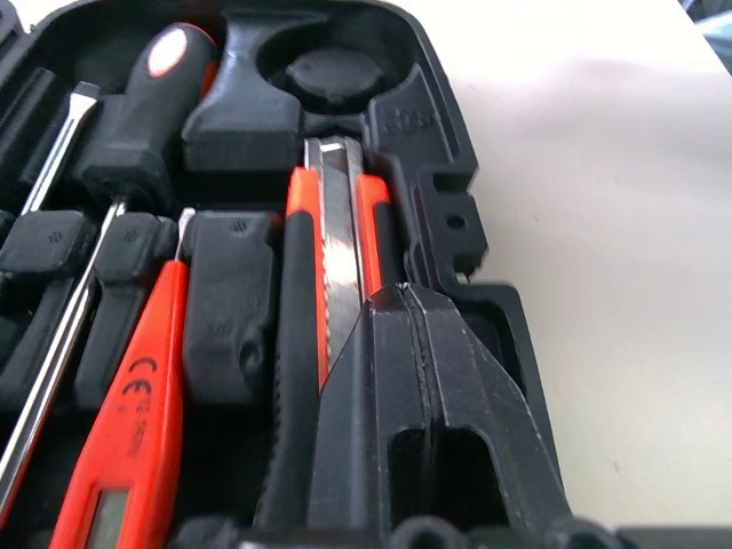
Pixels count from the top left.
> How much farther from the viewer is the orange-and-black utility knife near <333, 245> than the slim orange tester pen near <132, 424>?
35 millimetres
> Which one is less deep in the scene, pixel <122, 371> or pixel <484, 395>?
pixel <484, 395>
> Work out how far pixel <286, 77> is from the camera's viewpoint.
169 millimetres
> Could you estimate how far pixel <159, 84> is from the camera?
144 millimetres
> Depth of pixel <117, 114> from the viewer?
140 millimetres
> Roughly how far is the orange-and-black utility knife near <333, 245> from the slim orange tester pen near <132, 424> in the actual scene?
58 millimetres
